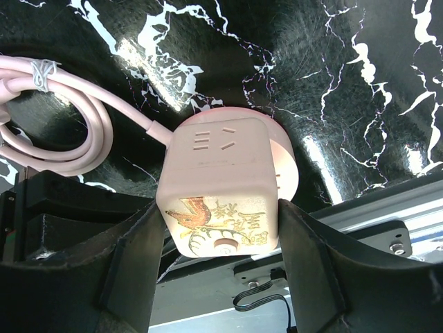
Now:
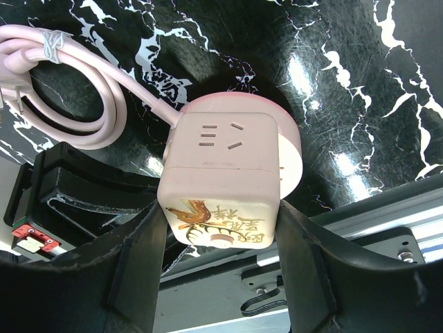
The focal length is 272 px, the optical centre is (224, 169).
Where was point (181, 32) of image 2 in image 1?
[196, 11]
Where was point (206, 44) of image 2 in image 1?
[225, 27]
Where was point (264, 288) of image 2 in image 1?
[256, 281]
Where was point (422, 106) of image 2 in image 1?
[439, 105]
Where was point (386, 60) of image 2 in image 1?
[414, 56]
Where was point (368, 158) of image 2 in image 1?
[377, 155]
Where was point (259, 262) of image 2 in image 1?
[253, 256]
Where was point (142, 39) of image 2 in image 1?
[148, 16]
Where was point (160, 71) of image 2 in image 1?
[166, 55]
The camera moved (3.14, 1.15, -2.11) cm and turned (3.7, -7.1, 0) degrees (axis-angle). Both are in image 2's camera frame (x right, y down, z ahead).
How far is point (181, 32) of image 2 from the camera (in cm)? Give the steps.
In image 1: (196, 11)
Lens distortion: small
With the camera's turn undone = (196, 11) rotated by (-3.7, 7.1, 0) degrees = (230, 34)
Parallax in x = 230 - 181 = 49 px
Pixels from centre = 230 - 224 = 6 px
Depth = (focal length × move right - pixels from centre × move ahead) / parallax = (272 × 3.14 - 6 × (-2.11)) / 49 = (854.08 - (-12.66)) / 49 = 866.74 / 49 = 17.7 cm
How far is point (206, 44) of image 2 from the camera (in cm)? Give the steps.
In image 1: (225, 27)
Lens distortion: small
With the camera's turn undone = (225, 27) rotated by (-3.7, 7.1, 0) degrees = (258, 48)
Parallax in x = 258 - 206 = 52 px
Pixels from centre = 258 - 224 = 34 px
Depth = (focal length × move right - pixels from centre × move ahead) / parallax = (272 × 3.14 - 34 × (-2.11)) / 52 = (854.08 - (-71.74)) / 52 = 925.82 / 52 = 17.8 cm
